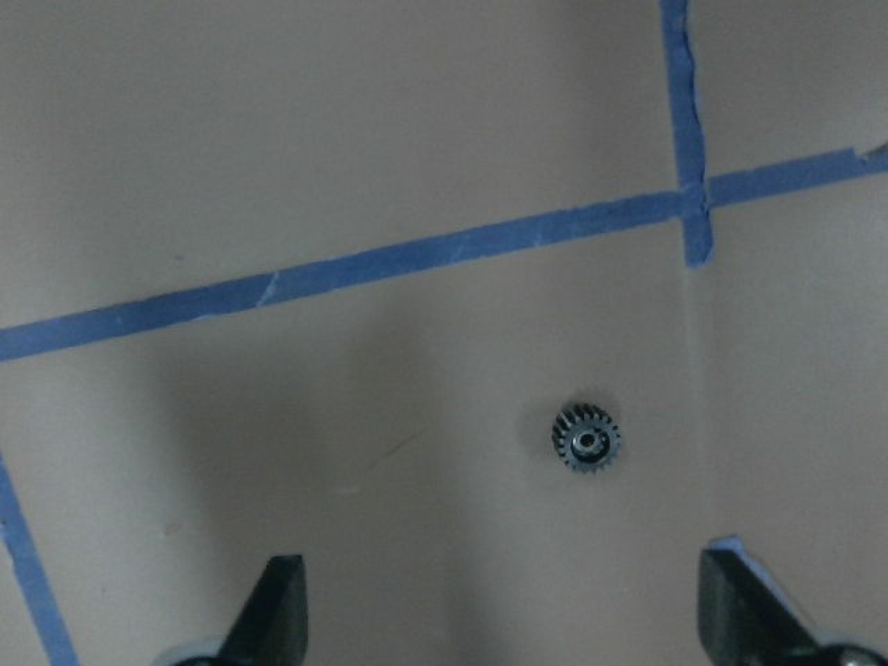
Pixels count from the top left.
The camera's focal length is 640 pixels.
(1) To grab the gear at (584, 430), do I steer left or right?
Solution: right
